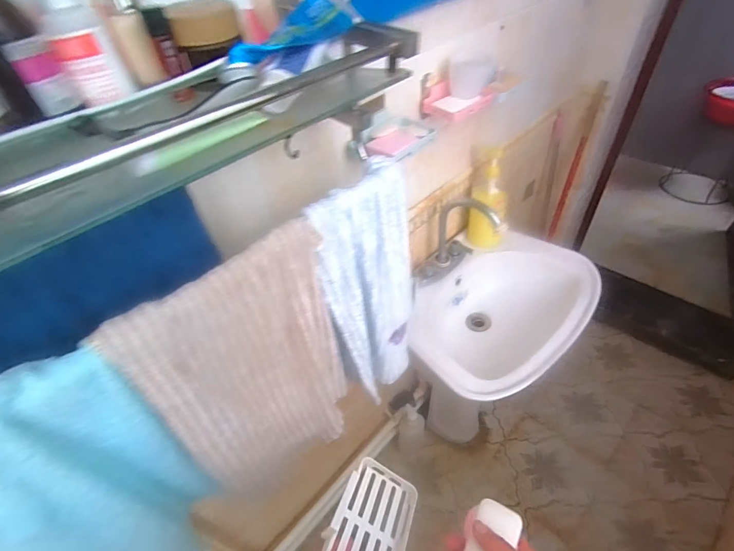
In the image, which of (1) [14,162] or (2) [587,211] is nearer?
(1) [14,162]

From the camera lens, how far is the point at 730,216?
176.7cm

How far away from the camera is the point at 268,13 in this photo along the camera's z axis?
0.41 m

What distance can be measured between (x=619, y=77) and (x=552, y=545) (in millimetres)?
1410

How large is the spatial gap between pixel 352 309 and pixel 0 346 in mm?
351

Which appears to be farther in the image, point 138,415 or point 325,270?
point 325,270

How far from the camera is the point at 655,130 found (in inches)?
80.78

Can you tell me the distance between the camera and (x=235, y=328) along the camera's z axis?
398mm

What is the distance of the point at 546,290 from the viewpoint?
90.1 centimetres

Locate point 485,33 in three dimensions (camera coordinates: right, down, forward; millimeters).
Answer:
(225, -457, 704)

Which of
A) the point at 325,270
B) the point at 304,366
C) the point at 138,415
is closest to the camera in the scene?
the point at 138,415

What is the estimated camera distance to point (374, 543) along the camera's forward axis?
39.4 cm

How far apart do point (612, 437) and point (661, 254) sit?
98.0 centimetres

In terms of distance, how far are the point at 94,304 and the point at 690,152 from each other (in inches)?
103.07

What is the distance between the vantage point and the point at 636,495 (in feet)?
3.85

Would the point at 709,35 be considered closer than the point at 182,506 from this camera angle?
No

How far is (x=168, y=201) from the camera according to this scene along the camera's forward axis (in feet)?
1.24

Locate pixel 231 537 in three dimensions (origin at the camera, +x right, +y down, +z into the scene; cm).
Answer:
(-31.2, 60.2, 85.7)

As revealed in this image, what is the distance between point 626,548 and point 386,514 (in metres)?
1.14

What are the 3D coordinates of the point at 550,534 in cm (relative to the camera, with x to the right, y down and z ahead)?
(56.8, 80.0, 115.3)

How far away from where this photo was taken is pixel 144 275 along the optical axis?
0.39 meters

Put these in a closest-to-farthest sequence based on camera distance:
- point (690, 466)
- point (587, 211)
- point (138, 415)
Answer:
point (138, 415) → point (690, 466) → point (587, 211)

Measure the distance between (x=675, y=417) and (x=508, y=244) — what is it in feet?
3.20
